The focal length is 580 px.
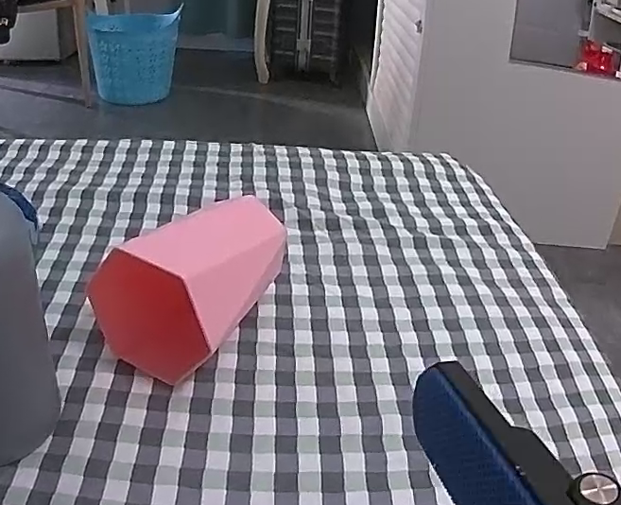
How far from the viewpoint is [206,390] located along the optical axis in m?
0.257

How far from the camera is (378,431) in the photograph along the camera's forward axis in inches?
9.78

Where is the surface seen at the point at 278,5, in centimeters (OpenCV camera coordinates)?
(-9.9, -97.1, 216.5)

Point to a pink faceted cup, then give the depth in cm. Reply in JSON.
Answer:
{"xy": [189, 290], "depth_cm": 22.8}

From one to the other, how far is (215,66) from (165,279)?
2328 mm

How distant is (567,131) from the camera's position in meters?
1.233

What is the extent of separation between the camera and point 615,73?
1.182 m

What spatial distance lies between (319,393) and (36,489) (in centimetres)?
13.1

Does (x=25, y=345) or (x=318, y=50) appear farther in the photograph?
(x=318, y=50)

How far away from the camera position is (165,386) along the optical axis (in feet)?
0.835

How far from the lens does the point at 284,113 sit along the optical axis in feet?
6.663

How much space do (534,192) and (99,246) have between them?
1.188 metres

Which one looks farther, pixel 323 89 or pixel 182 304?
pixel 323 89

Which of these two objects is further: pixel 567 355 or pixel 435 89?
pixel 435 89

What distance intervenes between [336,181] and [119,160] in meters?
0.172

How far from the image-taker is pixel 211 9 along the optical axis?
97.70 inches

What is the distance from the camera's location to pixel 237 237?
10.75 inches

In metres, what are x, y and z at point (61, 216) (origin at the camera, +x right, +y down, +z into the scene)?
(-0.164, -0.023, 0.361)
